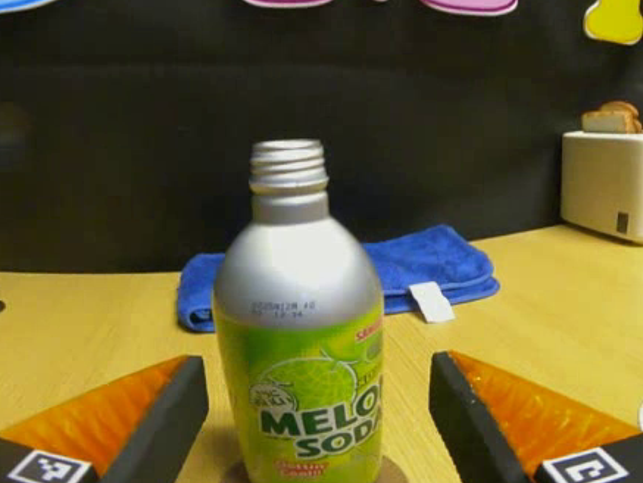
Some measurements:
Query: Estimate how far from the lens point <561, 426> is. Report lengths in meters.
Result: Depth: 0.103 meters.
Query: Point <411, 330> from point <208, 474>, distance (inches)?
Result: Looks like 8.5 inches.
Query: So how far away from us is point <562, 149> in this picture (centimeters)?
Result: Somewhere near 58.3 centimeters.
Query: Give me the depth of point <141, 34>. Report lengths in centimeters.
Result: Maybe 40.3 centimeters.
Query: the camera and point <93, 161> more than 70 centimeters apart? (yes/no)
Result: No.
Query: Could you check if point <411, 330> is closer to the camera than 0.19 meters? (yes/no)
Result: No.
